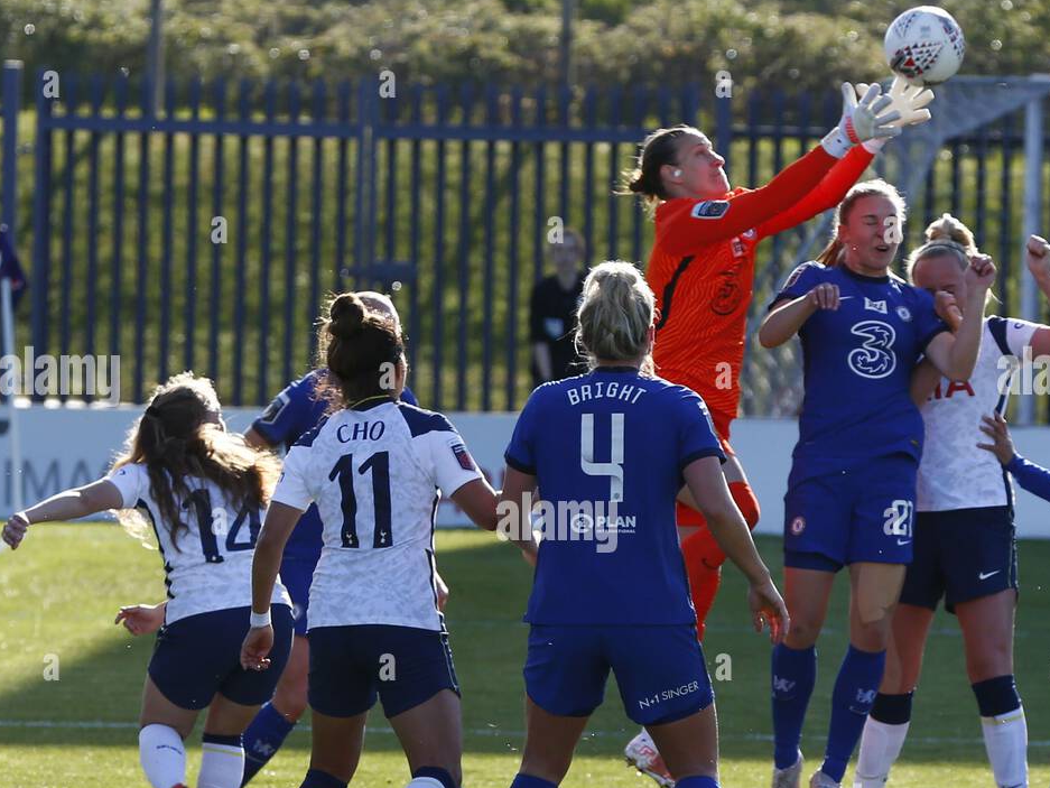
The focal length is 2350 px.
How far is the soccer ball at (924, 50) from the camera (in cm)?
789.5
